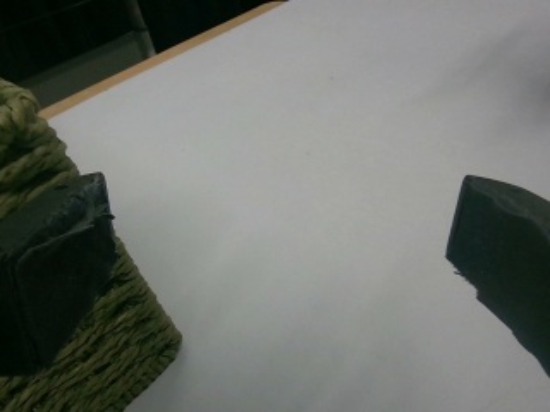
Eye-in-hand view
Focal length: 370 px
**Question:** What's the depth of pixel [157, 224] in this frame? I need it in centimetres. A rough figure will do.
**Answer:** 23 centimetres.

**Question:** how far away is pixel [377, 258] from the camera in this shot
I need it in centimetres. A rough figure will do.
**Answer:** 19 centimetres.

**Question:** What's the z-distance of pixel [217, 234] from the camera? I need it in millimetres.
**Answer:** 216 millimetres.

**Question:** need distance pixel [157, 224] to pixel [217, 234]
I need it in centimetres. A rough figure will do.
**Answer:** 4 centimetres.

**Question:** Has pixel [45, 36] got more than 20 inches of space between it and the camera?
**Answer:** Yes.

